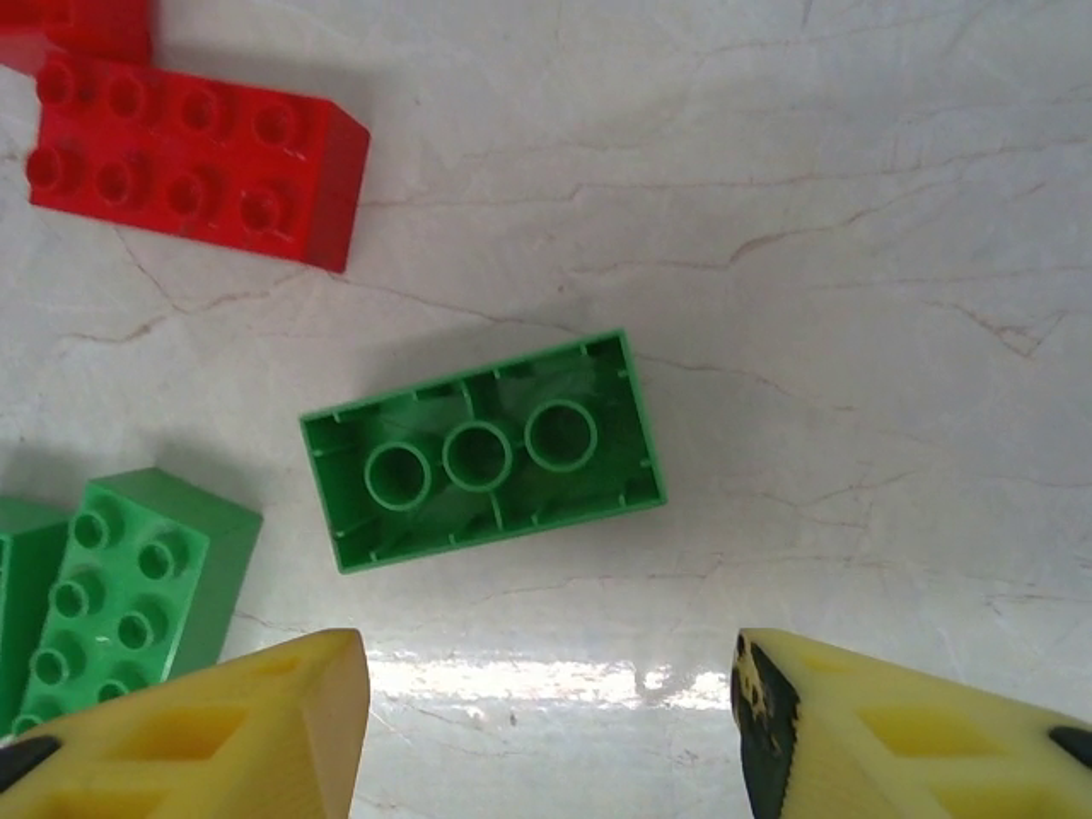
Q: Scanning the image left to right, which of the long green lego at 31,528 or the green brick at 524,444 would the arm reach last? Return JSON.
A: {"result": "the green brick"}
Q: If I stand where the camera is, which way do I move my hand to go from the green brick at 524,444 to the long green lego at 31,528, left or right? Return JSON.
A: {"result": "left"}
